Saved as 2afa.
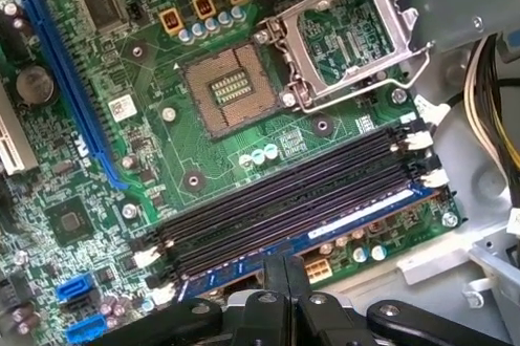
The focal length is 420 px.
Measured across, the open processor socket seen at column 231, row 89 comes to 40 millimetres.
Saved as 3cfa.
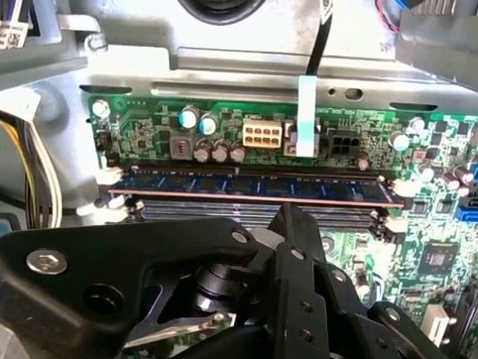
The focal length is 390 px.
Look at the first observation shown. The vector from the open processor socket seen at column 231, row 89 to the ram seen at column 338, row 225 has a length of 88 millimetres.
